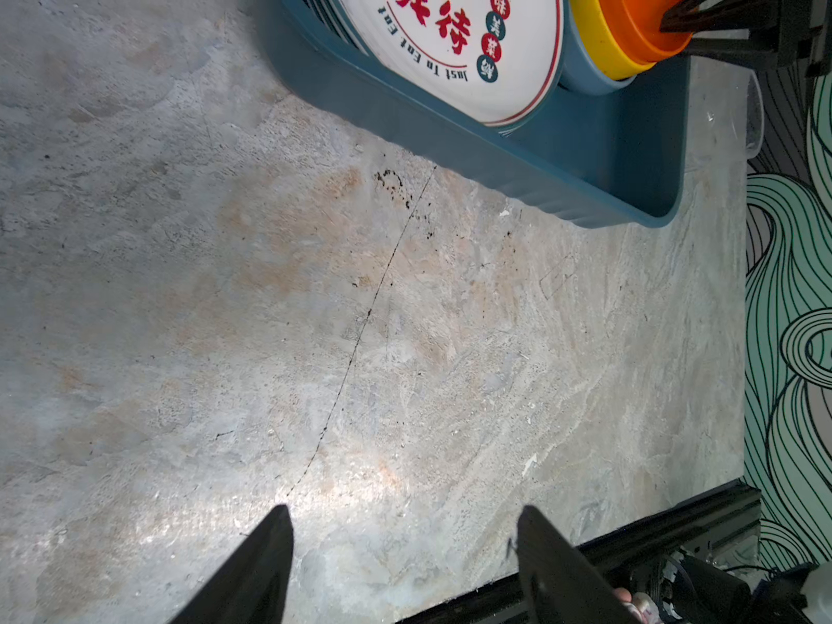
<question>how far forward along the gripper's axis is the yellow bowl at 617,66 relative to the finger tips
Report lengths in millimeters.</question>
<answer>267</answer>
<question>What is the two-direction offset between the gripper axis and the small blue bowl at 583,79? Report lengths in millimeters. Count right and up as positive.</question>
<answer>[154, 126]</answer>
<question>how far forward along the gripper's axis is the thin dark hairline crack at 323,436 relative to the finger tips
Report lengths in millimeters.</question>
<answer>103</answer>
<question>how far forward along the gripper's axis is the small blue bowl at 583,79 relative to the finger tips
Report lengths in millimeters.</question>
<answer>282</answer>
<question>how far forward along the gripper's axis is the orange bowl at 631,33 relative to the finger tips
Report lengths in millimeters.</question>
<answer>247</answer>
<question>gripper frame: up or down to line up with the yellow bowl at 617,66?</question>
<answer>up</answer>
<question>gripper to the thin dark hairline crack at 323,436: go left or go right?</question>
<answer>left</answer>
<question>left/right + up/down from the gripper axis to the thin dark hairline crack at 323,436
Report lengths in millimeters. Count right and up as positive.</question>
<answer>[-48, -69]</answer>
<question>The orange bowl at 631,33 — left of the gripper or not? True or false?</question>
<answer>false</answer>
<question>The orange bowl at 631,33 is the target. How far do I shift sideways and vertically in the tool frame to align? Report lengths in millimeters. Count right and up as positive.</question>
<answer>[167, 148]</answer>
